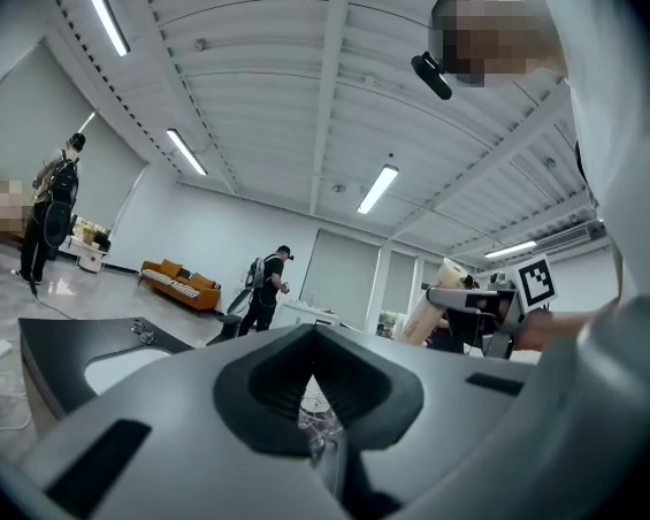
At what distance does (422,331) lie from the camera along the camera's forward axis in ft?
0.818

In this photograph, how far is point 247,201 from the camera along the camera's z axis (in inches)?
150.10

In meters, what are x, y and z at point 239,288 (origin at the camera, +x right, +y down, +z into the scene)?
(-1.623, 0.566, 3.104)

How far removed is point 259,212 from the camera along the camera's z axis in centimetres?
381.7

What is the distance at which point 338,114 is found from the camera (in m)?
1.524

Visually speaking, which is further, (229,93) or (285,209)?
(285,209)

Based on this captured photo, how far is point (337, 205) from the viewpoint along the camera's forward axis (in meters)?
3.536

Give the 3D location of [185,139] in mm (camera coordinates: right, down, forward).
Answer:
(-2516, -2156, 2142)

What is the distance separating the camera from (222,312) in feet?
10.843

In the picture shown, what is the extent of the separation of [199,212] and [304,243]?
274.4cm

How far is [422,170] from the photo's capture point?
2.029 m

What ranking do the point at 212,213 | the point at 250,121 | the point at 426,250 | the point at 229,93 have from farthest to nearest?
1. the point at 426,250
2. the point at 212,213
3. the point at 250,121
4. the point at 229,93

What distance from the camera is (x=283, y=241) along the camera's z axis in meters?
3.808

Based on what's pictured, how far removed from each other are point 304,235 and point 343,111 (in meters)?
2.738

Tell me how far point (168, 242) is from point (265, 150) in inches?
131.42

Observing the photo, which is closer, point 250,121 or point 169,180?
point 250,121

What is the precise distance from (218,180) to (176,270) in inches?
92.95

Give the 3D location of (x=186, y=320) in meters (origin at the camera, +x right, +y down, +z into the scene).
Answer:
(-2.258, 1.061, 2.336)

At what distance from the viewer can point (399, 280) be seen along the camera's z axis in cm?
410.3

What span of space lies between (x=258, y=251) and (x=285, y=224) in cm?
87.8

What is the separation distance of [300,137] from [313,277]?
272.3cm

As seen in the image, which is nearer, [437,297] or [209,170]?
[437,297]

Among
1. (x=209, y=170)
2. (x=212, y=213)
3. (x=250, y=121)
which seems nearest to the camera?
(x=250, y=121)
